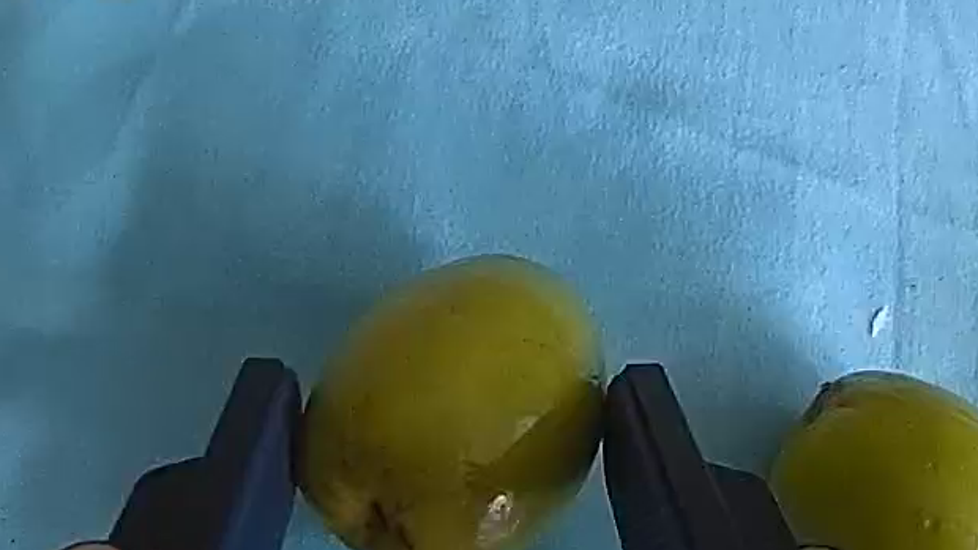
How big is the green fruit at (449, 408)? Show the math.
Physical span ≈ 3.5 cm
Opposite edges: (357, 323), (558, 509)
Span in pixels = √((558 - 357)² + (509 - 323)²) = 274 px
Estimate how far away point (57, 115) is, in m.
0.168
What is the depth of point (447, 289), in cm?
12.4
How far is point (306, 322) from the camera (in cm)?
15.6
